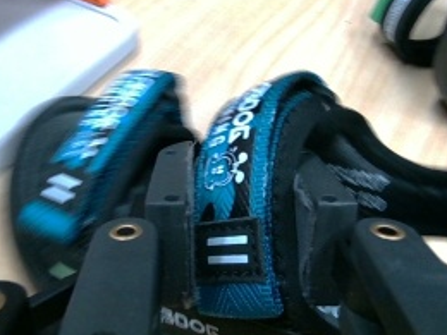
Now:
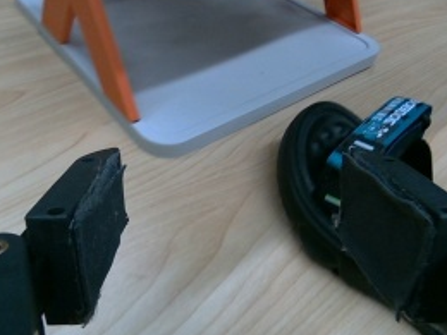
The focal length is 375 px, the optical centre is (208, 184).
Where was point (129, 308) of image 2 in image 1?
out of view
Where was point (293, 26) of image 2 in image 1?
[8, 21]
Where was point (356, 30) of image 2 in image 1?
[99, 1]
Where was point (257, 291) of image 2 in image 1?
out of view
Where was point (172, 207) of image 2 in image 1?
out of view
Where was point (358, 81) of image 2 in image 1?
hidden
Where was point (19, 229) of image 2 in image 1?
out of view
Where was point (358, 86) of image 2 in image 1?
hidden
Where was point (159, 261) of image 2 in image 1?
out of view
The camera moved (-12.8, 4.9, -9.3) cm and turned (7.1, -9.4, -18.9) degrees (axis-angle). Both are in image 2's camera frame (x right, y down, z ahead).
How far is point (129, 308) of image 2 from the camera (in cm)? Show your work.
Same point in image 1: out of view, so can't triangulate
Estimated depth ≈ 17.3 cm
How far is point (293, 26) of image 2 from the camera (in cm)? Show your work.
Same point in image 1: (8, 21)
Lens distortion: small
Corrected for the turn = (8, 21) rotated by (-7.1, 9.4, 18.9) degrees = (136, 41)
Parallax in x = 136 − 293 = -157 px
Pixels from centre = 136 − 208 = -72 px
Depth = (focal length × move right − pixels from centre × move ahead) / parallax = (375 × (-12.8) − (-72) × (-9.3)) / (-157) = (-4800 − 669.6) / (-157) = -5469.6 / (-157) = 34.8 cm
